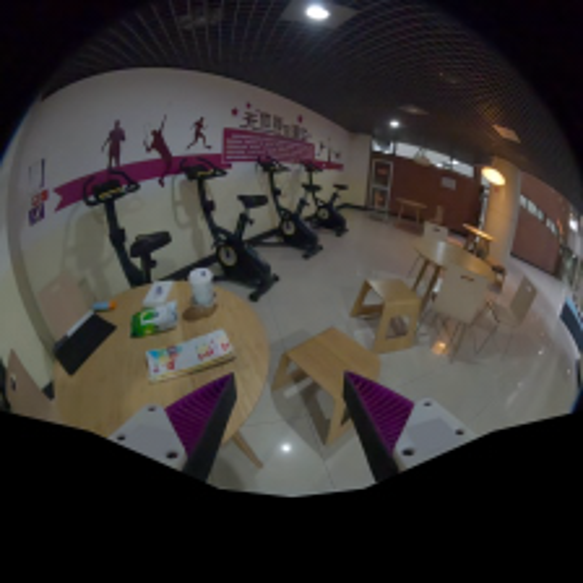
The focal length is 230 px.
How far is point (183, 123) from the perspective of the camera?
1820mm

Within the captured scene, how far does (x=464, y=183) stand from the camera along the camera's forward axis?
5224 millimetres

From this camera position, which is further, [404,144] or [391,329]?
[404,144]

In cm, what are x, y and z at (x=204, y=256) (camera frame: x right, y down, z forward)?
(-118.3, -46.4, 291.2)

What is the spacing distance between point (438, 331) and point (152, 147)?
3645 mm

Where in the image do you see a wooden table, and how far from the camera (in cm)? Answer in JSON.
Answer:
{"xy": [118, 391], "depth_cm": 46.8}

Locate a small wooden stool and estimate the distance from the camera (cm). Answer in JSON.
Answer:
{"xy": [329, 365], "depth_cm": 107.2}

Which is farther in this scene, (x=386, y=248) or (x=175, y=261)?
(x=386, y=248)

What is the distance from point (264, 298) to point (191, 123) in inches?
89.38

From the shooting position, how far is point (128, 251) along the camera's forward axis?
1.927 meters

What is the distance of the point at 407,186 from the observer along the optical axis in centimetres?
639.9

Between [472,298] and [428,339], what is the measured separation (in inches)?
27.03

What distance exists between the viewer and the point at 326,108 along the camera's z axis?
3.694m

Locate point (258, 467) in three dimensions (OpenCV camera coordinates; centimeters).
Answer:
(-18.2, 98.2, 96.8)

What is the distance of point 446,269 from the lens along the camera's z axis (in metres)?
1.516

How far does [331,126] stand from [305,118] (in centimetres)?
149.9

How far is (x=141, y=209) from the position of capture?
1.903 m

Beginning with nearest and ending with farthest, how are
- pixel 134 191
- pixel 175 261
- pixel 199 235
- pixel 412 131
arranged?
pixel 134 191, pixel 175 261, pixel 199 235, pixel 412 131

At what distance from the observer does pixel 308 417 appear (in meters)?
1.279
